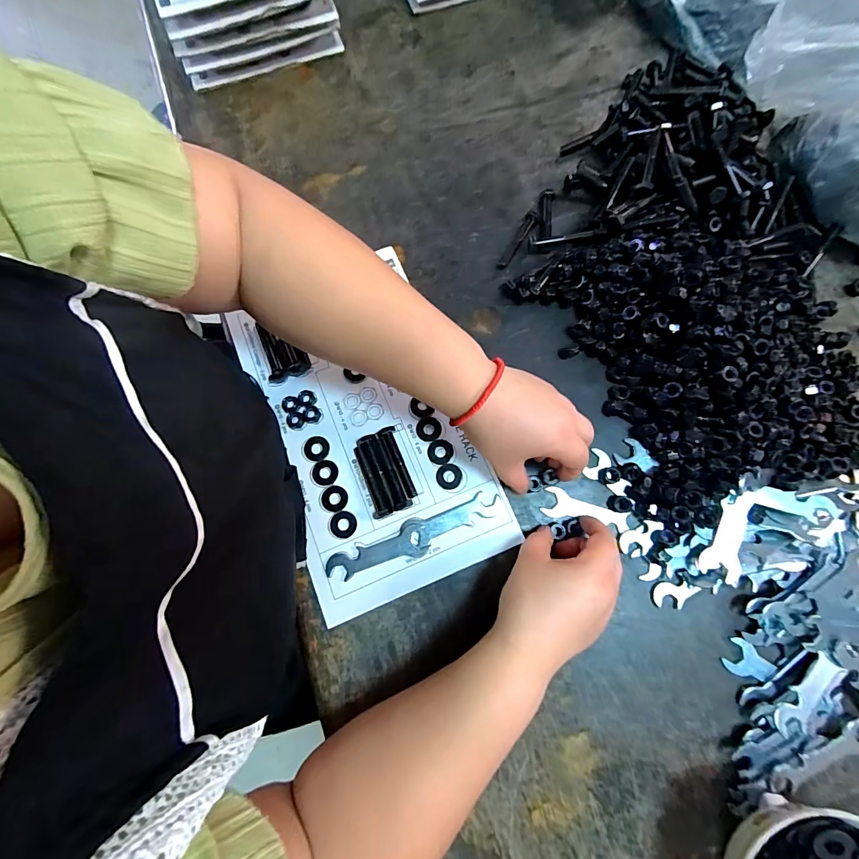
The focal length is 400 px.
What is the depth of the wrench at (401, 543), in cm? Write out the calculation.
Edge pixels: (327, 578), (496, 500)
True size across the line of sight: about 17.0 cm
Size in the image = sqrt((496 - 327)^2 + (578 - 500)^2) = 186 px
Depth = focal length * true size / size in the image = 400 * 17.0 / 186 = 36.6 cm
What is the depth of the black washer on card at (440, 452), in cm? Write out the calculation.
Edge pixels: (427, 452), (453, 452)
True size across the line of sight: about 2.6 cm
Size in the image = 453 - 427 = 26 px
Depth = focal length * true size / size in the image = 400 * 2.6 / 26 = 40.0 cm
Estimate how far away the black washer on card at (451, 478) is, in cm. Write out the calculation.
Edge pixels: (449, 463), (449, 490)
True size across the line of sight: about 2.5 cm
Size in the image = 490 - 463 = 27 px
Depth = focal length * true size / size in the image = 400 * 2.5 / 27 = 37.0 cm
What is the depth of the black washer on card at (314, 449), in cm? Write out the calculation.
Edge pixels: (303, 449), (329, 449)
True size across the line of sight: about 2.6 cm
Size in the image = 329 - 303 = 26 px
Depth = focal length * true size / size in the image = 400 * 2.6 / 26 = 40.0 cm
